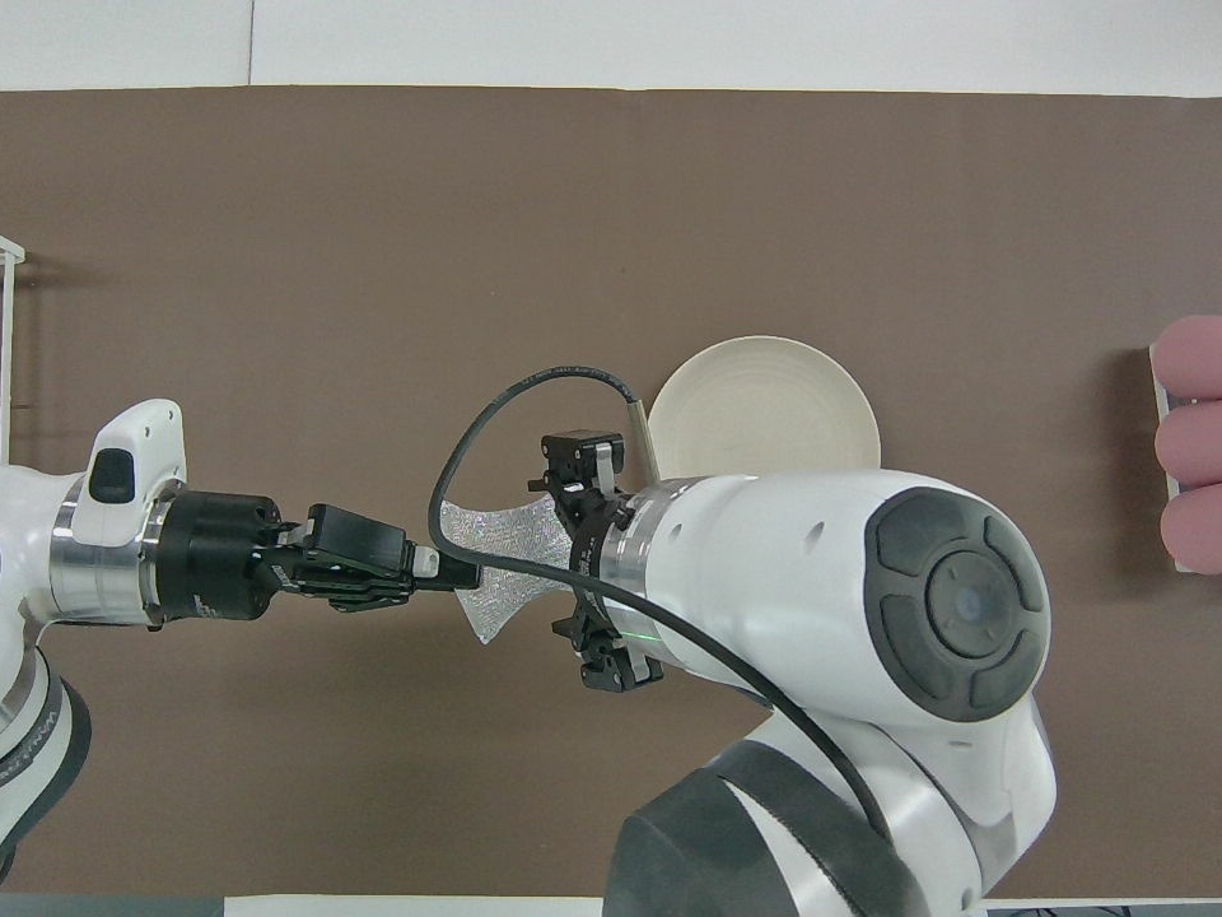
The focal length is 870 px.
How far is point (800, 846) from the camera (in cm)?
28.1
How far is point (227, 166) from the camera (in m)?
0.89
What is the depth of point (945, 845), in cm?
29.1
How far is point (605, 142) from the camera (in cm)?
89.2
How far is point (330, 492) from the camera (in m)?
0.85
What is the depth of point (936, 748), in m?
0.28
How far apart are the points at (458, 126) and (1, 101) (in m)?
0.48
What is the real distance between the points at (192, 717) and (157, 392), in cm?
31.7
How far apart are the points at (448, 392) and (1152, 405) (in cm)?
69.9
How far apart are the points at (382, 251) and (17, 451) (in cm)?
40.4
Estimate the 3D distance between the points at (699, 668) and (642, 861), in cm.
8.8
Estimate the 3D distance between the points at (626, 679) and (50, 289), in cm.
76.1
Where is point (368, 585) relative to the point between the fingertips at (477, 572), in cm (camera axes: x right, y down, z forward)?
-6.1, 0.4, -2.5
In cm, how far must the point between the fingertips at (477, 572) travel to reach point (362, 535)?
7.9
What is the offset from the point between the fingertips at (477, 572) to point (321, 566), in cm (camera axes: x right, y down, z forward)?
-8.4, -0.8, -3.6
